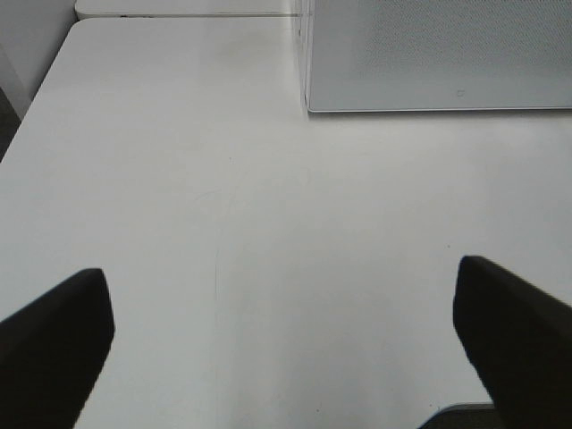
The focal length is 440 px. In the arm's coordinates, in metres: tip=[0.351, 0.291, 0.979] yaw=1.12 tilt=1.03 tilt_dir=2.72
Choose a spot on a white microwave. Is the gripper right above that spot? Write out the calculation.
White microwave: at (378, 55)
Spot straight below the gripper: below the picture
Gap right in the picture ≈ 0.099 m
Gap up in the picture ≈ 0.362 m
Picture right, in the arm's axes = (cos(yaw), sin(yaw)) = (cos(1.12), sin(1.12)) = (0.436, 0.900)
Picture up, in the arm's axes = (-sin(yaw), cos(yaw)) = (-0.900, 0.436)
Move = gap right × picture right + gap up × picture up = 0.099 × (0.436, 0.900) + 0.362 × (-0.900, 0.436) = (-0.283, 0.247) m
New position = tip + move = (0.351, 0.291) + (-0.283, 0.247) = (0.068, 0.538) m
Length of the move = √((-0.283)² + 0.247²) = 0.376 m
Lined up (within 0.02 m)? 0.376 ≥ 0.02, so no
